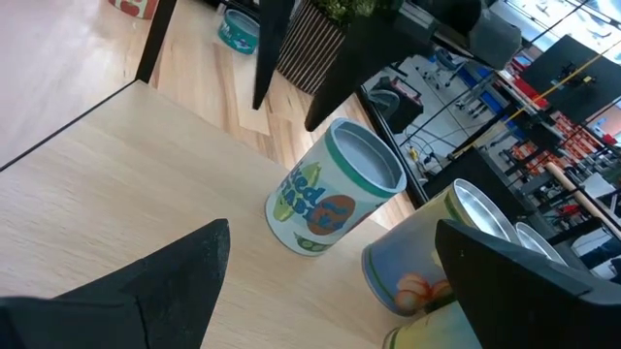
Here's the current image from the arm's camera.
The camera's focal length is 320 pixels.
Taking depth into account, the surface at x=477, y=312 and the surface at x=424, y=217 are fourteen centimetres apart.
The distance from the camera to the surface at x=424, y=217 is twenty-two centimetres.
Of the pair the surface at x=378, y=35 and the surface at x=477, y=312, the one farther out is the surface at x=378, y=35.
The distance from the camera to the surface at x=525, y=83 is two hundred forty-eight centimetres.
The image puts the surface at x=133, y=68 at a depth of thirty-two centimetres.
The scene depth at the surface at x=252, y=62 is forty-nine centimetres.
